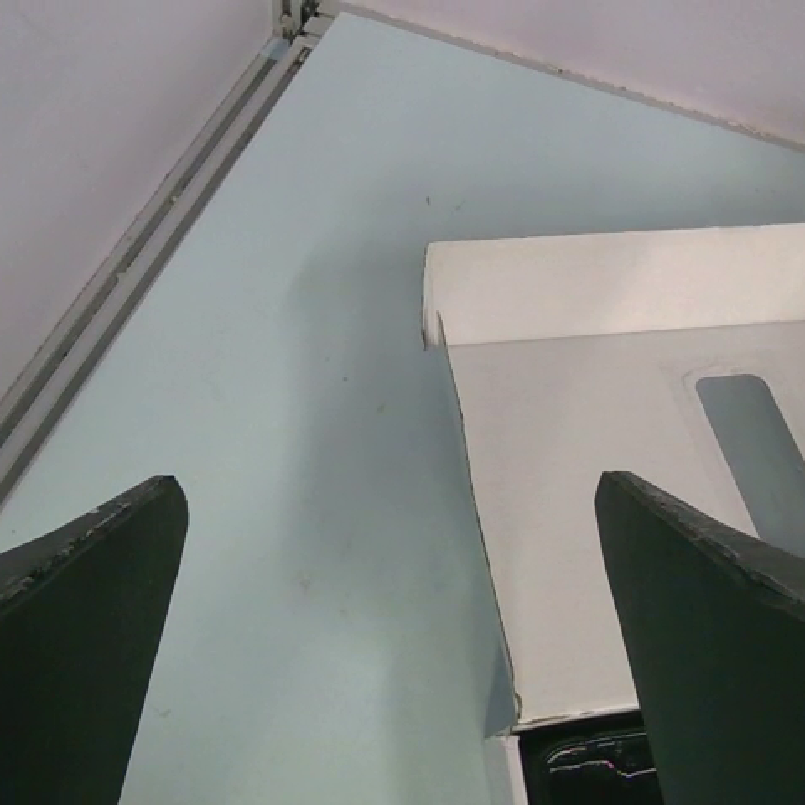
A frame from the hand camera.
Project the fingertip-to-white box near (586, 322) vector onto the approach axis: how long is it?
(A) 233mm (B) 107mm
A
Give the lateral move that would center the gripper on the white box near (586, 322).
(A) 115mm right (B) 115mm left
A
